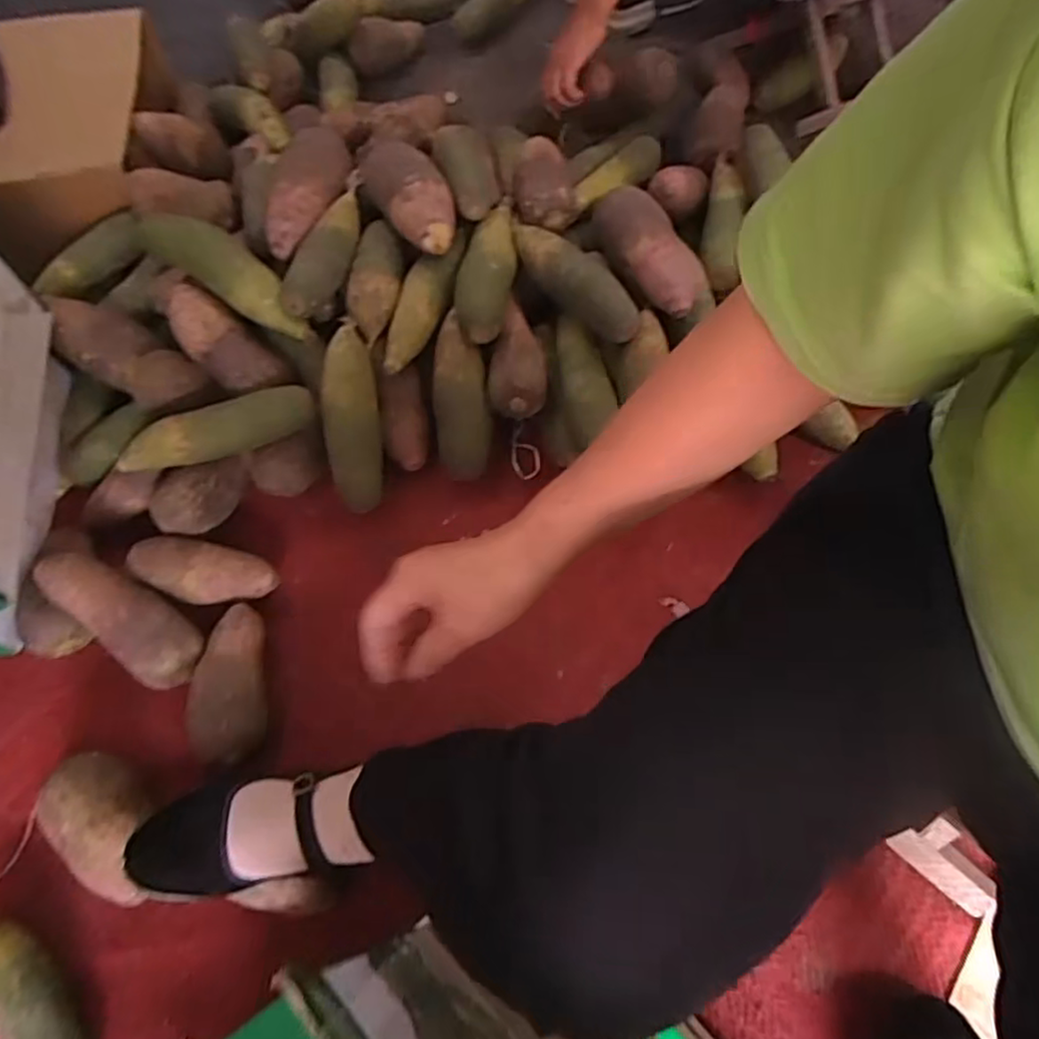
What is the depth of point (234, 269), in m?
0.716
